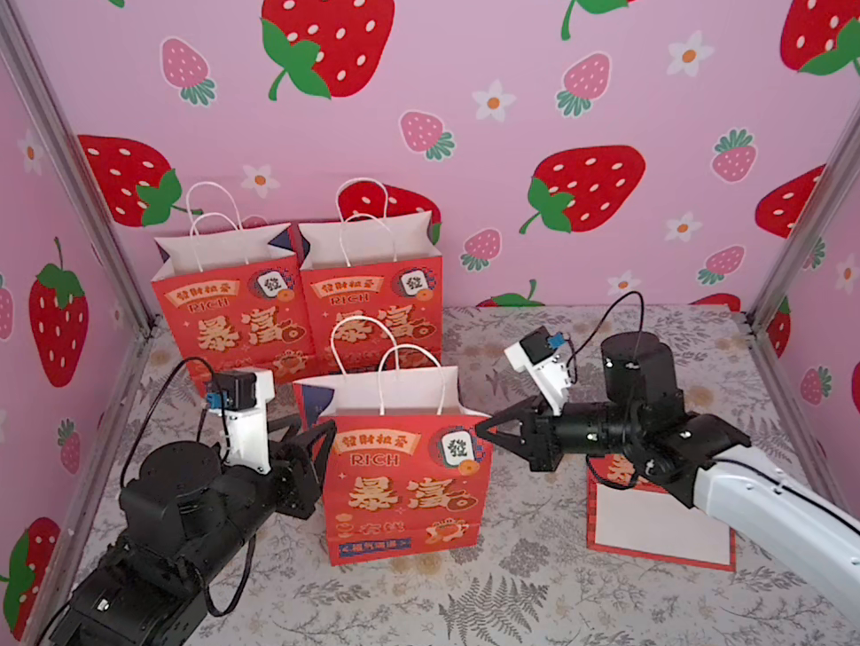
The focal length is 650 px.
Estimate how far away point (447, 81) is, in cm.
93.8
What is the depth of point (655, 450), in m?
0.62
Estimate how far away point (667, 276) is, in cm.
121.4
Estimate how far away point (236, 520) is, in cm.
54.6
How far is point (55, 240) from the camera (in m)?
1.00
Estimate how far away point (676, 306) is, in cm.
126.7
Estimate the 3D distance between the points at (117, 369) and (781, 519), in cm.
111.2
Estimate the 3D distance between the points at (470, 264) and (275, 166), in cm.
38.4
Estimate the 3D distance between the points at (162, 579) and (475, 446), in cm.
38.7
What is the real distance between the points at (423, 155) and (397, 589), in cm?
66.2
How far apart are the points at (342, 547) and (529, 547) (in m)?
0.27
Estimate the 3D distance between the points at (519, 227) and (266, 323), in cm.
46.4
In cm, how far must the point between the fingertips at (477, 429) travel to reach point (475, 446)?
2.3
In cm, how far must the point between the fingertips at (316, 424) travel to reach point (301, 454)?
8.6
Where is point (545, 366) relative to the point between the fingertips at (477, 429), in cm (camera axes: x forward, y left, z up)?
-6.4, -6.8, 7.3
